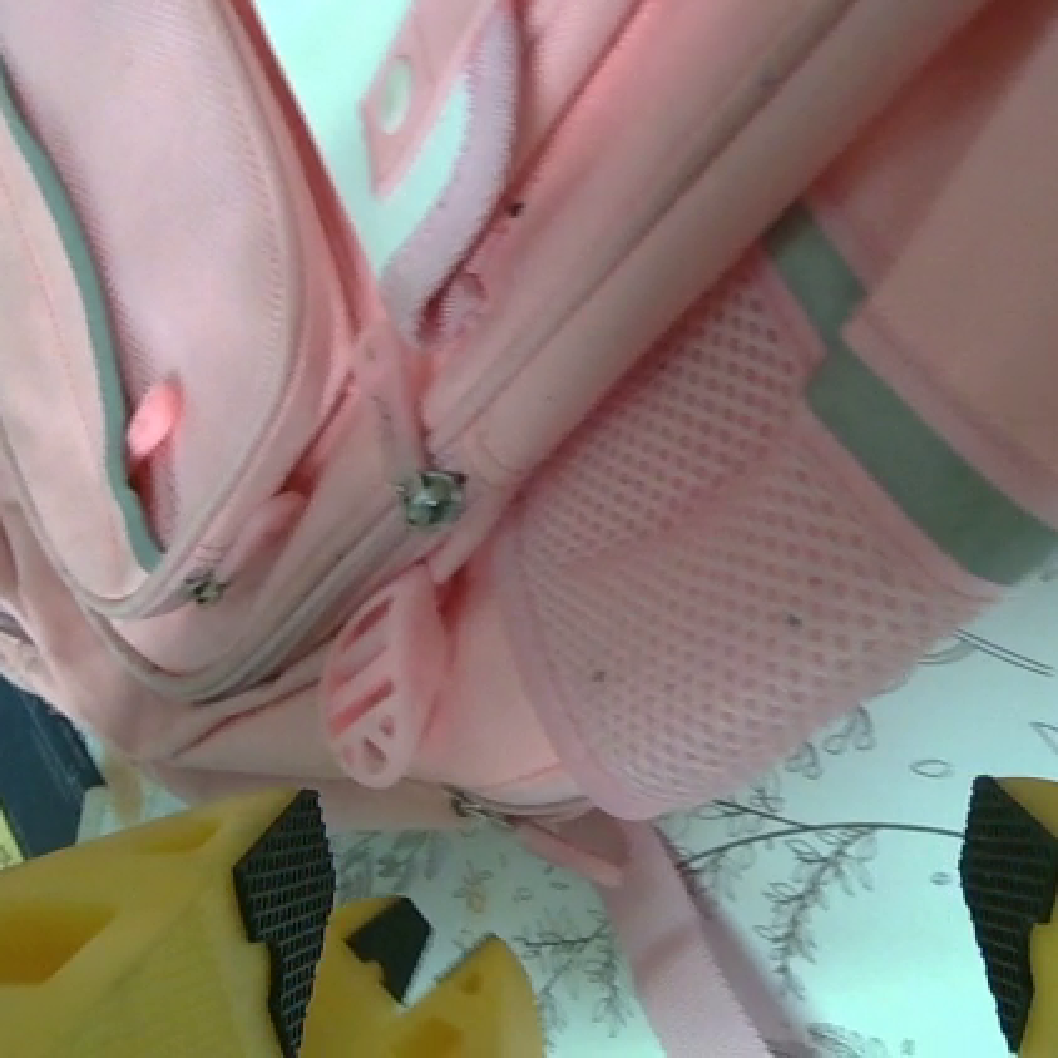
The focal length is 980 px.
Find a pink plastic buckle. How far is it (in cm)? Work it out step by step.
Position in the image: (384, 670)
Endpoints: (346, 773), (424, 569)
Apparent span = √((424 − 346)² + (773 − 569)²) = 218 px
Physical span ≈ 4.2 cm
Depth = focal length × physical span ÷ apparent span = 980 × 4.2 ÷ 218 = 18.9 cm
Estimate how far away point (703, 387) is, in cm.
14.6
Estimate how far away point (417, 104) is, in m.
0.16
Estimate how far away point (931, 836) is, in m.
0.17
